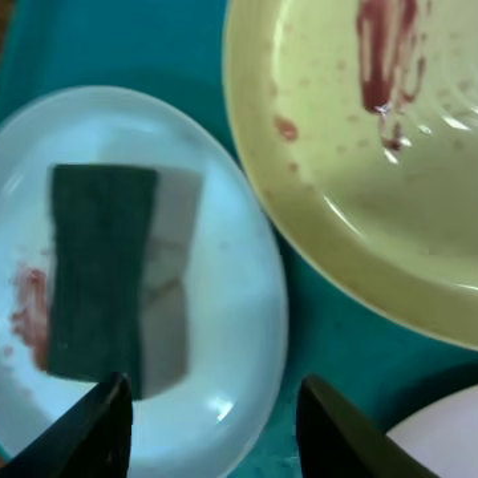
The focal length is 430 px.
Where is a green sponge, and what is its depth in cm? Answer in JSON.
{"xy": [102, 194], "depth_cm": 17.1}
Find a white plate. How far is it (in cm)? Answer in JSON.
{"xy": [88, 125], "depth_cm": 20.4}
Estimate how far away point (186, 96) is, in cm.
19.0
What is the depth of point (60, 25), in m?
0.216
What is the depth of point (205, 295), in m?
0.186
